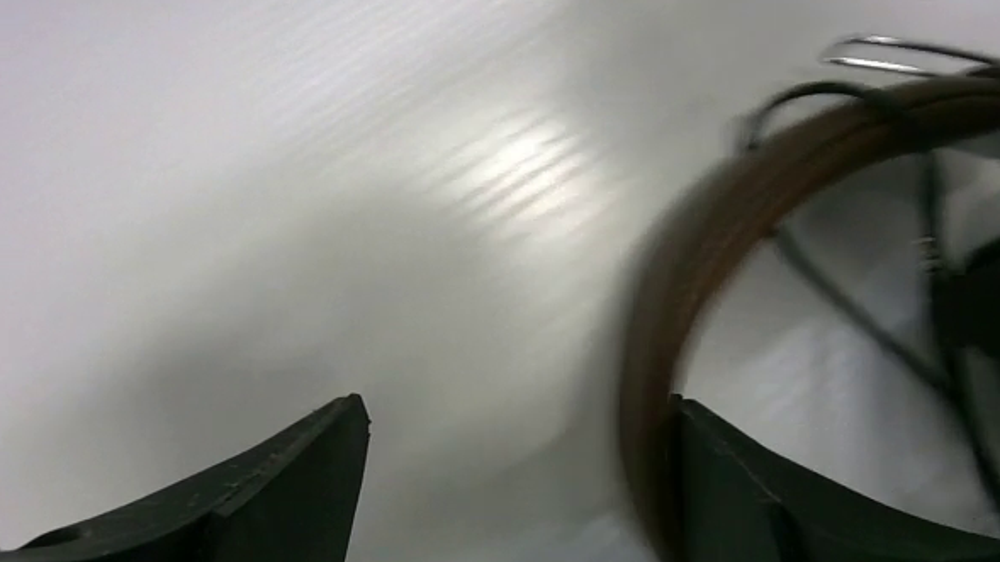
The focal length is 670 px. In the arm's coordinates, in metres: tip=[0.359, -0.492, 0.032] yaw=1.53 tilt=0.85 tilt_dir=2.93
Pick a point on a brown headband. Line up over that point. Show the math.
Brown headband: pixel (735, 206)
Going straight down, the gripper lands at: (507, 405)
Offset right in the image ≈ 0.048 m
Offset up in the image ≈ 0.045 m
Image right, in the arm's axes = (cos(yaw), sin(yaw)) = (cos(1.53), sin(1.53)) = (0.041, 0.999)
Image up, in the arm's axes = (-sin(yaw), cos(yaw)) = (-0.999, 0.041)
Move = offset right × image right + offset up × image up = 0.048 × (0.041, 0.999) + 0.045 × (-0.999, 0.041) = (-0.043, 0.050) m
Target = tip + move = (0.359, -0.492) + (-0.043, 0.050) = (0.316, -0.442) m
Length of the move = √((-0.043)² + 0.050²) = 0.066 m
Lined up before the move (within 0.02 m)? 0.066 ≥ 0.02, so no
